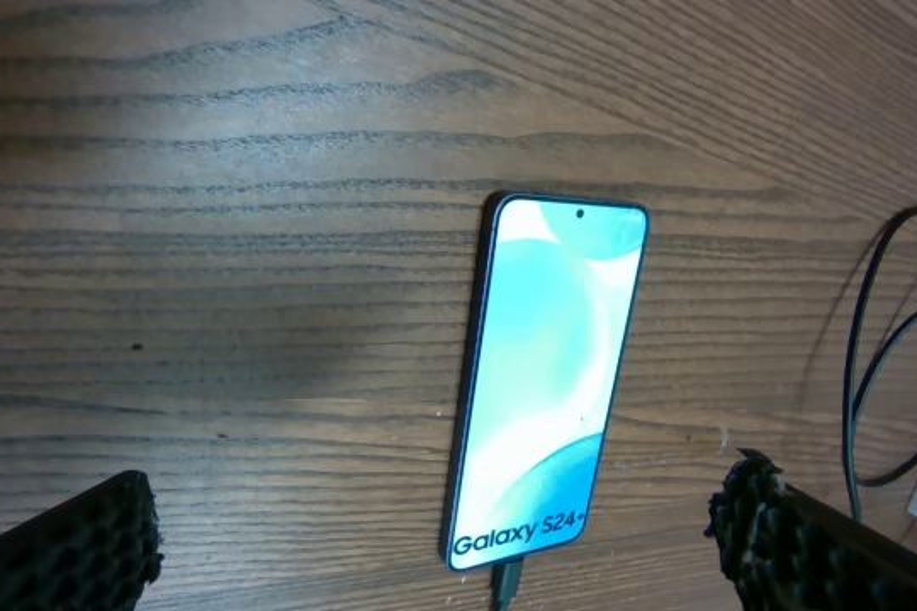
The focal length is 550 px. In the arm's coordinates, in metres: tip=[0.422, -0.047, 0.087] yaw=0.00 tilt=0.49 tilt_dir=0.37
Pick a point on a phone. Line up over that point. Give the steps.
Phone: pixel (562, 245)
Going straight down, the gripper lands at: (286, 335)
Gap right in the picture ≈ 0.102 m
Gap up in the picture ≈ 0.024 m
Picture right, in the arm's axes = (cos(yaw), sin(yaw)) = (cos(0.00), sin(0.00)) = (1.000, 0.000)
Picture up, in the arm's axes = (-sin(yaw), cos(yaw)) = (0.000, 1.000)
Move = gap right · picture right + gap up · picture up = 0.102 · (1.000, 0.000) + 0.024 · (0.000, 1.000) = (0.102, 0.024) m
New position = tip + move = (0.422, -0.047) + (0.102, 0.024) = (0.524, -0.023) m
Distance to move = √(0.102² + 0.024²) = 0.105 m
Lined up to begin with (within 0.02 m)? 0.105 ≥ 0.02, so no
